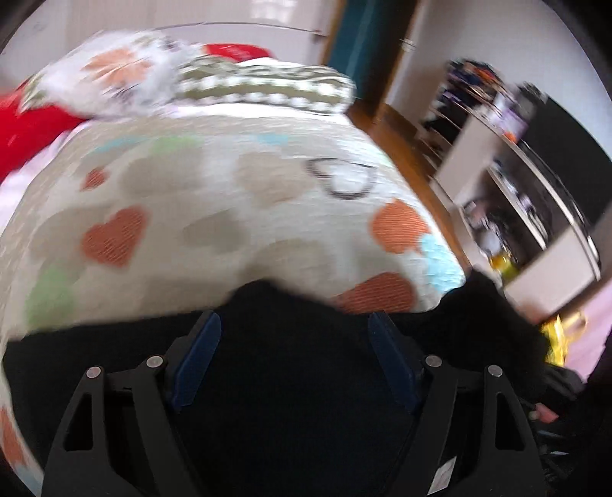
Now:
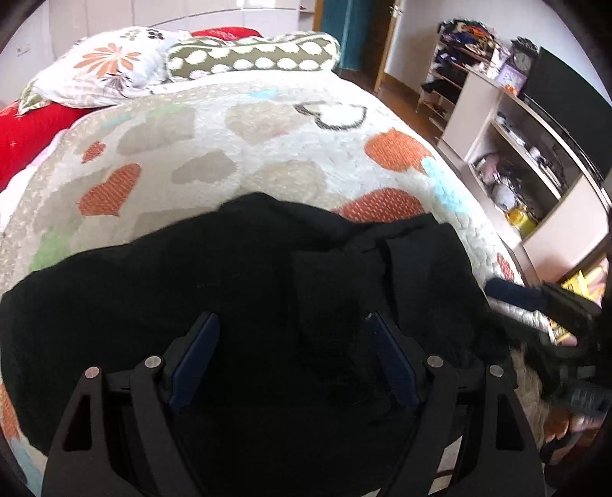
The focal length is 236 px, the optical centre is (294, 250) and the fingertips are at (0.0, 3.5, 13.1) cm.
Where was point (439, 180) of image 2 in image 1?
[433, 259]
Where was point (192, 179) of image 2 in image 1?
[201, 244]
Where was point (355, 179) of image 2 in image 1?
[357, 261]
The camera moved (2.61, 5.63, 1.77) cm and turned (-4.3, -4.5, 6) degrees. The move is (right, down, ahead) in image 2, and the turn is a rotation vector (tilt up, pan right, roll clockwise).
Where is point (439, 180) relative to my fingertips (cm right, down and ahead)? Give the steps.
In image 1: (433, 259)
Lens distortion: too large to triangulate
Depth by eye ≈ 23.9 cm
Right of the camera ≈ 17.6 cm
Down from the camera ≈ -8.6 cm
From the fingertips = (right, down, depth) − fingertips = (17.6, -8.6, 23.9) − (0.0, 3.5, 13.1) = (17.6, -12.1, 10.8) cm
If I closed now, would that point be between the fingertips? no
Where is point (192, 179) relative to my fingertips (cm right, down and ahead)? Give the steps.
In image 1: (201, 244)
Lens distortion: too large to triangulate
Depth by eye ≈ 21.4 cm
Right of the camera ≈ -10.3 cm
Down from the camera ≈ -7.1 cm
From the fingertips = (right, down, depth) − fingertips = (-10.3, -7.1, 21.4) − (0.0, 3.5, 13.1) = (-10.3, -10.6, 8.3) cm
If I closed now, would that point be between the fingertips? no
